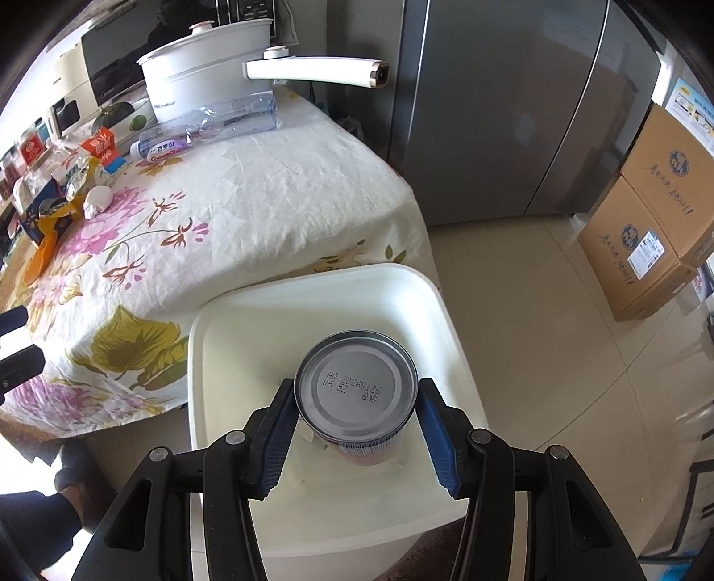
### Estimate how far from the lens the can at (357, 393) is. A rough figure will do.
approx. 11 centimetres

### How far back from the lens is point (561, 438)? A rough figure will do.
approx. 41 centimetres

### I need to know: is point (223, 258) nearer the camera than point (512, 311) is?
yes

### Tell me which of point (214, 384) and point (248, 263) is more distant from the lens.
point (214, 384)

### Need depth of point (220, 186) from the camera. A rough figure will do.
approx. 23 centimetres

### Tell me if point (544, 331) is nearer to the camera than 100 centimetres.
yes

